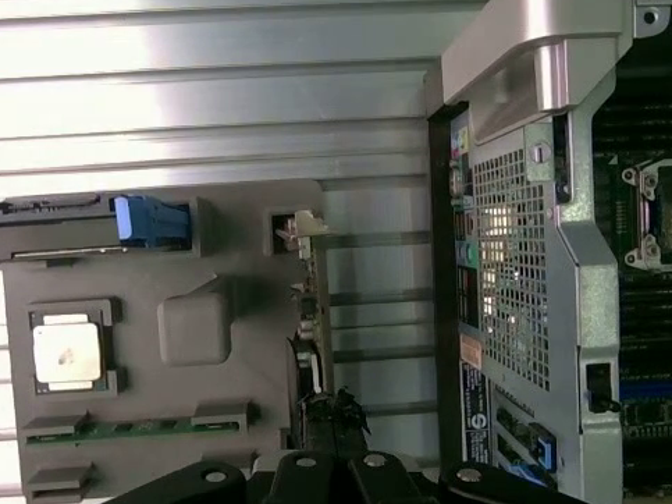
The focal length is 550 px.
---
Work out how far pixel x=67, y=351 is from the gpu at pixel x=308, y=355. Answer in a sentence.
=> That's roughly 164 mm.
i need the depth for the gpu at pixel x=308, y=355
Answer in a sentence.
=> Its depth is about 303 mm.
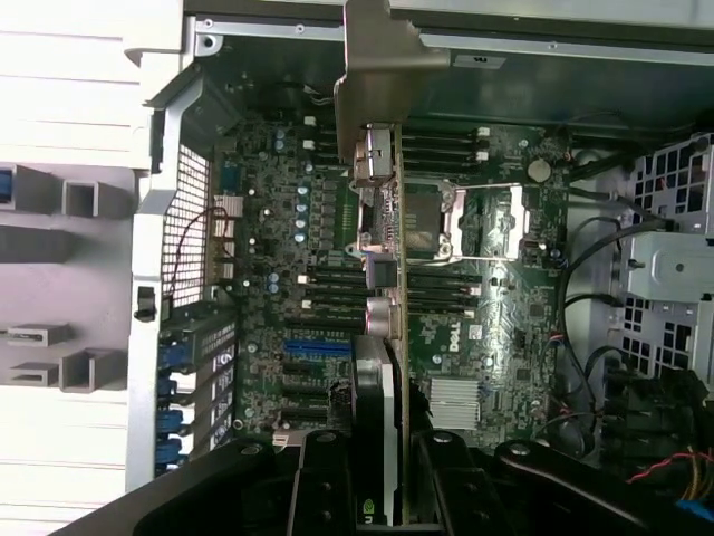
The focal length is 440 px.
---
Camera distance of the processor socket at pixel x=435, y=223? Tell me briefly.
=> About 384 mm.
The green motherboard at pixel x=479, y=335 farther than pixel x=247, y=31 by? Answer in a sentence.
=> My estimate is 153 mm.
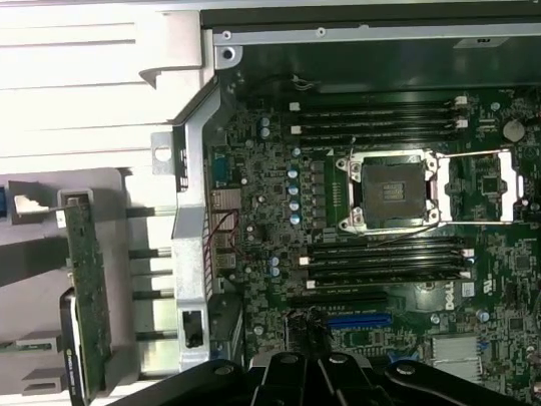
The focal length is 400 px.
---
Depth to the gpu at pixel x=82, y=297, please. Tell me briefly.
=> Close to 305 mm.
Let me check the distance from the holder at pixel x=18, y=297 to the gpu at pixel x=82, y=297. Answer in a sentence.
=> It comes to 120 mm.
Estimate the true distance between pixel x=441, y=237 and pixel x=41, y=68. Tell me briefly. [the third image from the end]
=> About 294 mm, straight-line.
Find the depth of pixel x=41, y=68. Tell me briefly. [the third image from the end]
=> About 360 mm from the camera.
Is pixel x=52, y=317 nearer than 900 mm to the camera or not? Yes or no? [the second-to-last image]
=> yes
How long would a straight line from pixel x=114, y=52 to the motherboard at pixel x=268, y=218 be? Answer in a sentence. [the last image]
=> My estimate is 213 mm.
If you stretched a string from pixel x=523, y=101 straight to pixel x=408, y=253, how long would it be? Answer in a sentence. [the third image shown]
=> That's roughly 176 mm.
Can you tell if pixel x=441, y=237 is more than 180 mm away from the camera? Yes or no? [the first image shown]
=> yes
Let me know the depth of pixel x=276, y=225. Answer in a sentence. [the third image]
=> Its depth is about 358 mm.
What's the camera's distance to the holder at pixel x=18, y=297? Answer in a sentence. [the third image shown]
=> It's 377 mm away.
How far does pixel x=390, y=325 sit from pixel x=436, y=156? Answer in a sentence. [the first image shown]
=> I'd say 119 mm.
